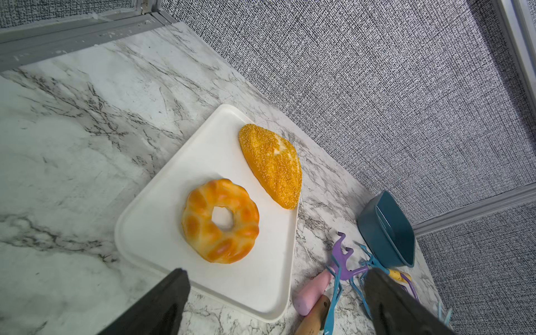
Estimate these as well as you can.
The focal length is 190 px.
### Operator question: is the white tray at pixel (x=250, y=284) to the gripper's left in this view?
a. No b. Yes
b

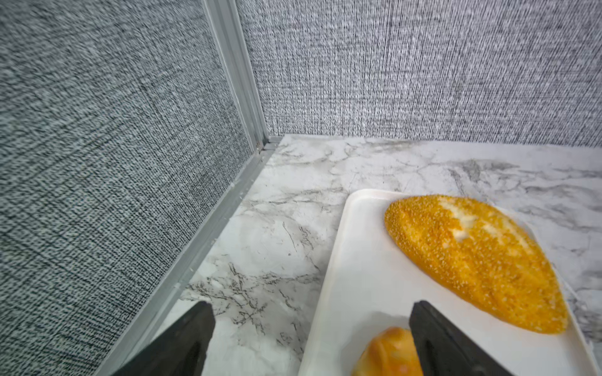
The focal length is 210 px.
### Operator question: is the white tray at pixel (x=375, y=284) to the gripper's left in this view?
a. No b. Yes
a

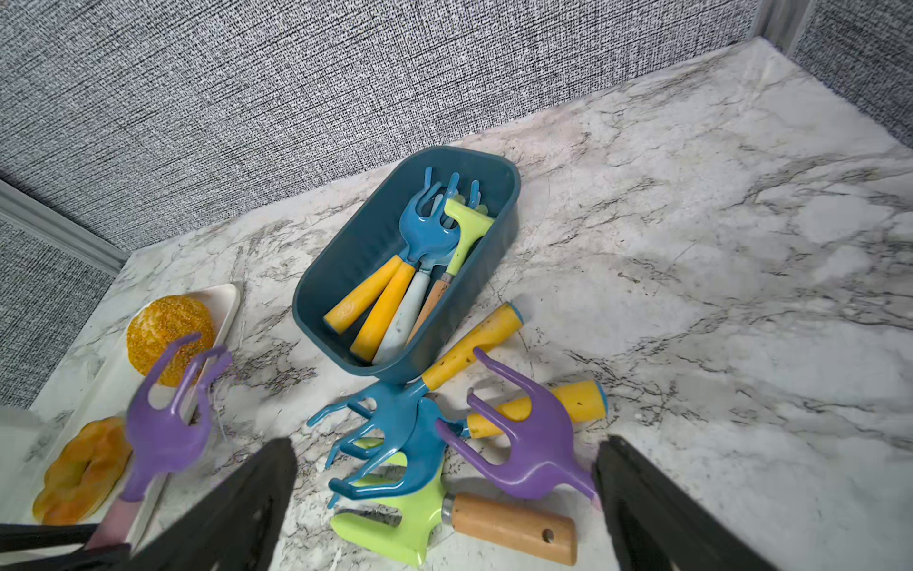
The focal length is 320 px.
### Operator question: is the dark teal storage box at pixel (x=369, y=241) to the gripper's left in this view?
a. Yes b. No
a

